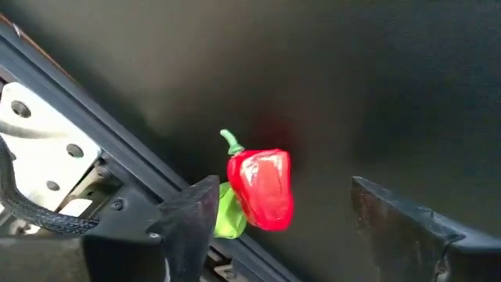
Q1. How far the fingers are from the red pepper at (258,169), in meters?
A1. 0.011 meters

